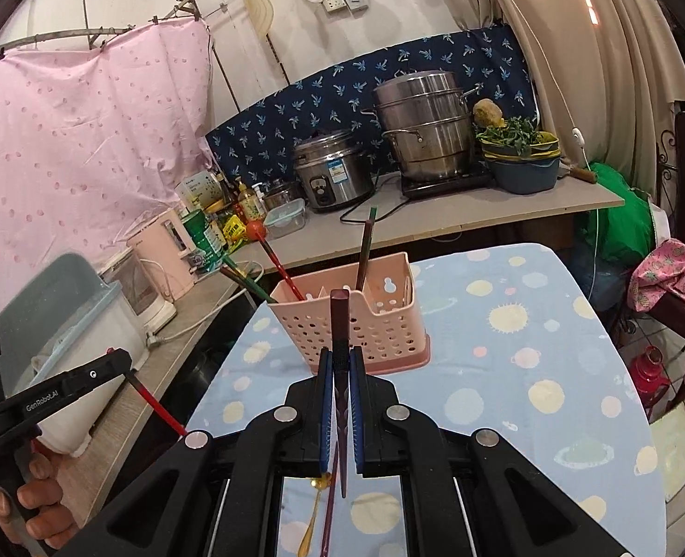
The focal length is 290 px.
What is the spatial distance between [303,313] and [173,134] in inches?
44.07

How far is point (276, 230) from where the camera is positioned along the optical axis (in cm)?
94.8

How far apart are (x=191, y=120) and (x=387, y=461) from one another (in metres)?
1.421

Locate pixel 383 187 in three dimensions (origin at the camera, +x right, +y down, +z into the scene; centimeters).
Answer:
(15.8, -35.2, 106.5)

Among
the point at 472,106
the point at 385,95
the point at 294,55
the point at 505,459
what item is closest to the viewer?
the point at 505,459

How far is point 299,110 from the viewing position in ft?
3.462

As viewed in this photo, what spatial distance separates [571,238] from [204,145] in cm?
155.0

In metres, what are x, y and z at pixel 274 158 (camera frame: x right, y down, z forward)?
(-0.314, -0.553, 1.220)

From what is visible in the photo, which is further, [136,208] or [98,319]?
[136,208]

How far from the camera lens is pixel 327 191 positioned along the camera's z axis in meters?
0.935

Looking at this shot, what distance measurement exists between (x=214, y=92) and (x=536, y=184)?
144.8 centimetres

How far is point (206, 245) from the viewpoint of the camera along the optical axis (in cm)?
89.9

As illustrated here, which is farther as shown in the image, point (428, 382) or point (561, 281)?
point (561, 281)

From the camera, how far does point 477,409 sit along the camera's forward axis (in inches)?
11.17

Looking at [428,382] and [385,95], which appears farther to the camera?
[385,95]

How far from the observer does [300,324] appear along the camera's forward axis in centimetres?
38.1

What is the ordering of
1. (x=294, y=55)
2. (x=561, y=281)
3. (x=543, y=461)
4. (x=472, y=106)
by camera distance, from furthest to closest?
(x=294, y=55) > (x=472, y=106) > (x=561, y=281) > (x=543, y=461)

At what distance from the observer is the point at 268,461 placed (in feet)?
0.188

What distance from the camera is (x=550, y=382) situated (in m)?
0.263

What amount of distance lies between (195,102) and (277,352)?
1226 mm

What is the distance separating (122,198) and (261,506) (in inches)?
41.71

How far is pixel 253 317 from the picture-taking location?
0.669 m

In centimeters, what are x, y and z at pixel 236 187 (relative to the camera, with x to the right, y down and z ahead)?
(-52.1, -45.0, 130.3)
